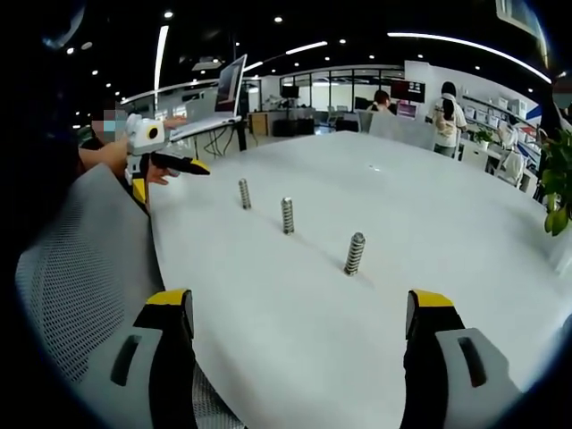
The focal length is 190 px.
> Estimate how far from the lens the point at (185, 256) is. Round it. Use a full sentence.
The point at (185, 256) has a depth from the camera of 25 cm.
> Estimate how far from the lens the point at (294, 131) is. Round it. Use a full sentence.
The point at (294, 131) has a depth from the camera of 531 cm.
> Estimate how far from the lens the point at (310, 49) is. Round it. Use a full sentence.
The point at (310, 49) has a depth from the camera of 429 cm.
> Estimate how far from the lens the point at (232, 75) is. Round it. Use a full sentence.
The point at (232, 75) has a depth from the camera of 58 cm.
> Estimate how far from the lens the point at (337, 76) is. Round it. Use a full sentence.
The point at (337, 76) has a depth from the camera of 470 cm.
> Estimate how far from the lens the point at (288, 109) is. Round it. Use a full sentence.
The point at (288, 109) has a depth from the camera of 516 cm.
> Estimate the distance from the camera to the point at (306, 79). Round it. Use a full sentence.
The camera sees the point at (306, 79) at a depth of 509 cm.
